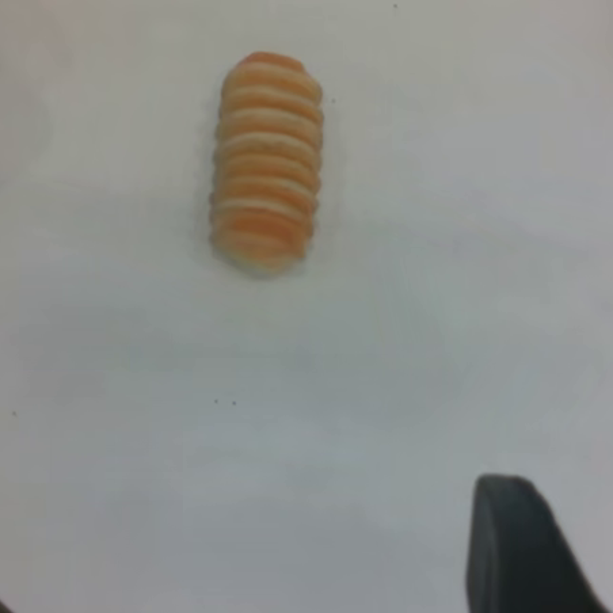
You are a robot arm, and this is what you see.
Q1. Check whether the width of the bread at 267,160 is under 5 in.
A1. yep

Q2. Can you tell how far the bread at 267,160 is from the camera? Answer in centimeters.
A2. 46.3

